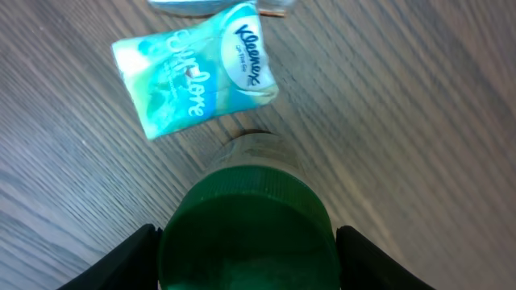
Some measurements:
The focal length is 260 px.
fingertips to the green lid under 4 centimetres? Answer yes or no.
Yes
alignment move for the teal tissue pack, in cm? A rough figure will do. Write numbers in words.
Left: three centimetres, then up: five centimetres
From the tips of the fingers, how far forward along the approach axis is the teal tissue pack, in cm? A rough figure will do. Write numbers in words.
Six centimetres
